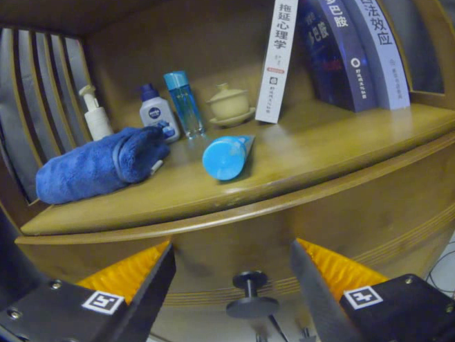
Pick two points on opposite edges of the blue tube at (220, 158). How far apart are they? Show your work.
Actual span ~ 3.3 cm
Edge pixels: (202, 158), (248, 158)
Apparent span = 248 - 202 = 46 px
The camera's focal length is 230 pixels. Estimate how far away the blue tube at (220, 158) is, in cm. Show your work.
Distance from the camera = focal length * actual span / apparent span = 230 * 3.3 / 46 = 16.5 cm
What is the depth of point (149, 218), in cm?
15.2
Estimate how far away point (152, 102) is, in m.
0.393
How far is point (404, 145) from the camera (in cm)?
13.4
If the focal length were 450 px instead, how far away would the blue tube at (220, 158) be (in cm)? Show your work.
Distance from the camera = focal length * actual span / apparent span = 450 * 3.3 / 46 = 32.3 cm
